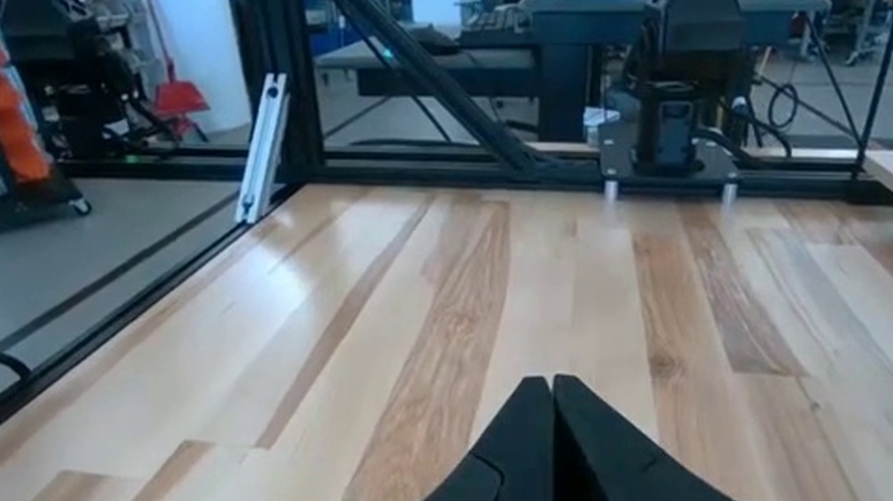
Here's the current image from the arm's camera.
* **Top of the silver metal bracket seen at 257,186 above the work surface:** 10.5cm.
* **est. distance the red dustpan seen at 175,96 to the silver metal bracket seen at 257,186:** 382.0cm.
